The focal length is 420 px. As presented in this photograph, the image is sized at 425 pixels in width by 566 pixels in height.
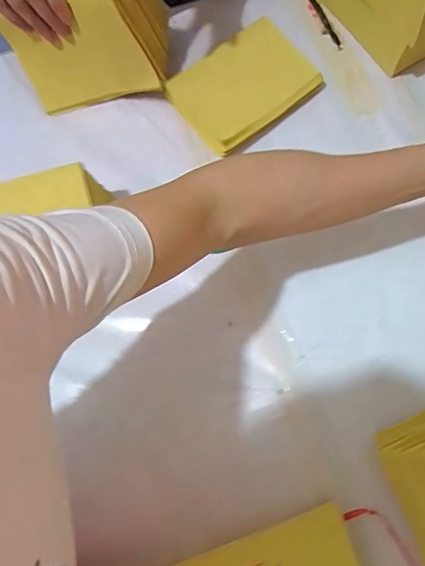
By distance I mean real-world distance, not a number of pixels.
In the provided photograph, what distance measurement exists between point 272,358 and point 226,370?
53 mm

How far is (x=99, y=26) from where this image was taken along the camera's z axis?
48.3 centimetres

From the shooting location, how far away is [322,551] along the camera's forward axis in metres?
0.340

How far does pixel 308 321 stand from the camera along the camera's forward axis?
0.455 meters

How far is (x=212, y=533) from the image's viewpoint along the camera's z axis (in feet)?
1.460

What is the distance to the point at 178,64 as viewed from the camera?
586 mm

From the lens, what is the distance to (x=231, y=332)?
468 millimetres

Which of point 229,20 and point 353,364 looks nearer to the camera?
point 353,364

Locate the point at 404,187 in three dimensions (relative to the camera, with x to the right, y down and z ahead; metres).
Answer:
(0.164, -0.079, 0.333)

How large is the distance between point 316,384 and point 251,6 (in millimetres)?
526

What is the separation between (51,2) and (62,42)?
0.144ft

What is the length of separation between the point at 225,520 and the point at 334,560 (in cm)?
14.4

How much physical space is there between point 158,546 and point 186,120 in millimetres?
512

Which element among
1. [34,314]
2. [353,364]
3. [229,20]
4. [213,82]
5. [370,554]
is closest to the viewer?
[34,314]

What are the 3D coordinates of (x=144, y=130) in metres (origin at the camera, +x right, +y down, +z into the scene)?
(-0.086, -0.211, 0.619)

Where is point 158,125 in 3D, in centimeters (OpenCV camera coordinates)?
(-6.4, -21.4, 60.2)

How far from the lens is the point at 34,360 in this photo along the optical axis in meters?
0.225

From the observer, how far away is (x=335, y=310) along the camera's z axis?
0.455 meters

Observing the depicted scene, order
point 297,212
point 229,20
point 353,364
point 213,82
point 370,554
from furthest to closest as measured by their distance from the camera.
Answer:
point 229,20 → point 213,82 → point 353,364 → point 370,554 → point 297,212

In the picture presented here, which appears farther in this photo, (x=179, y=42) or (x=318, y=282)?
(x=179, y=42)

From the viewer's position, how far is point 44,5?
0.482 m

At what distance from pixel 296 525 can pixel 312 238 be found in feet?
0.923

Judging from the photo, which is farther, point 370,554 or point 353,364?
point 353,364
